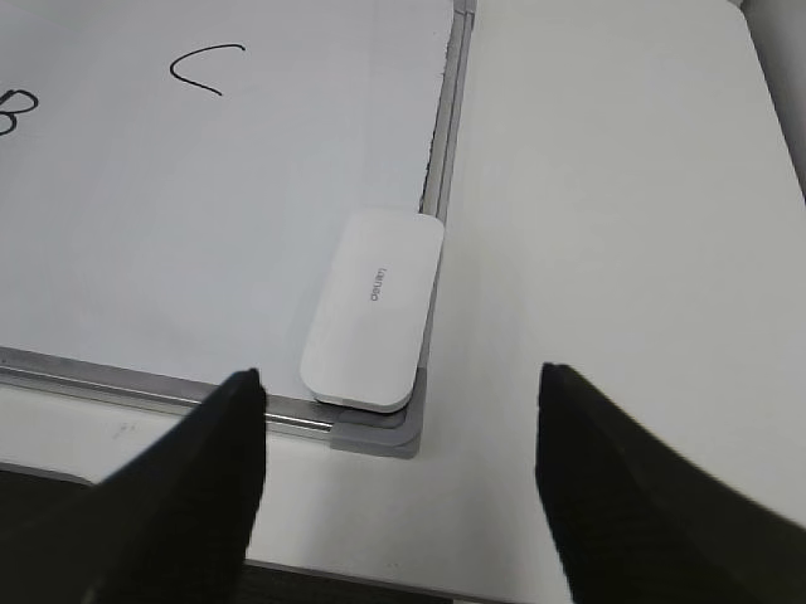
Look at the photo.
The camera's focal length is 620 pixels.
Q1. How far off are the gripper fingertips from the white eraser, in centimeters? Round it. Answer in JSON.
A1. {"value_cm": 22}

